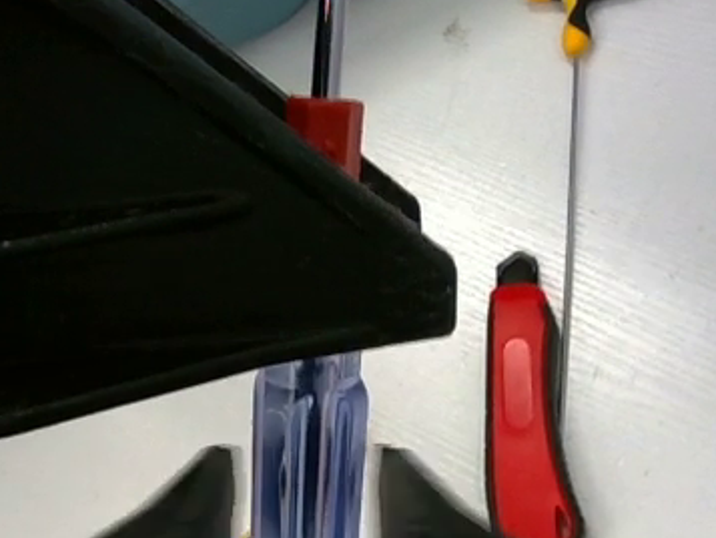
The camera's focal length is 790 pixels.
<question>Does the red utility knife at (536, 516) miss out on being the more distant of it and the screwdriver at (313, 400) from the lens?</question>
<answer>No.</answer>
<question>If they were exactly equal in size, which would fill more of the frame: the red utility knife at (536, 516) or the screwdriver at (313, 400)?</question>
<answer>The screwdriver.</answer>
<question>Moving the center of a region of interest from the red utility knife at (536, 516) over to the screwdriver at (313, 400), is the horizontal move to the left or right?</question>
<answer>Left.</answer>
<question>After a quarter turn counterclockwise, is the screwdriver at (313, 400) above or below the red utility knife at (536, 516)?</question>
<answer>Below.</answer>
